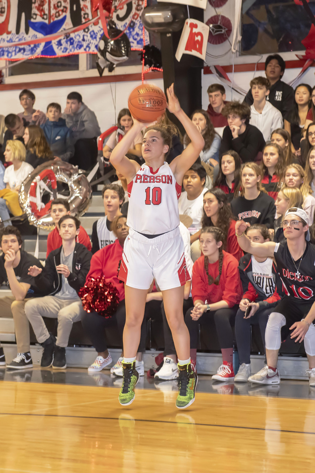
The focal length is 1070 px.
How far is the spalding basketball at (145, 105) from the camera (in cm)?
669.5
